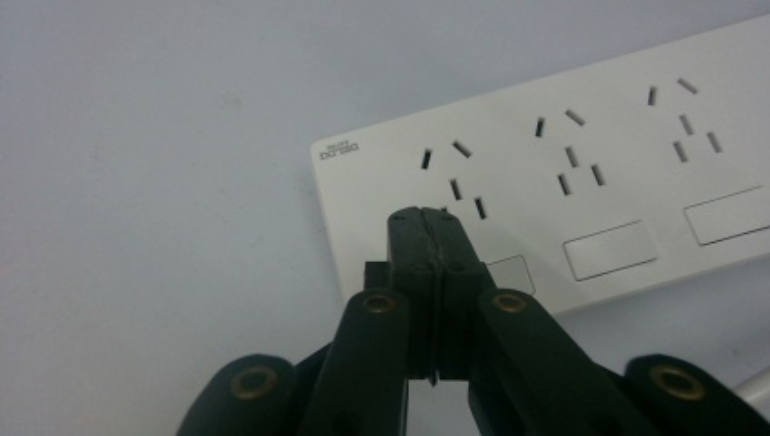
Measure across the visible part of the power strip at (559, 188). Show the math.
Actual size ≈ 8.5 cm
Edges: (530, 82), (592, 303)
Size in the image = √((592 − 530)² + (303 − 82)²) = 230 px
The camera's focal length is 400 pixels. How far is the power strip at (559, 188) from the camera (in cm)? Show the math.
Depth = focal length × actual size ÷ size in the image = 400 × 8.5 ÷ 230 = 14.8 cm
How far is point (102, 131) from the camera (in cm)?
18.7
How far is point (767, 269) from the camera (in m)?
0.154
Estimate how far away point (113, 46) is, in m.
0.198
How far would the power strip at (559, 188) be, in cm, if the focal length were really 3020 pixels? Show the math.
Depth = focal length × actual size ÷ size in the image = 3020 × 8.5 ÷ 230 = 111.6 cm
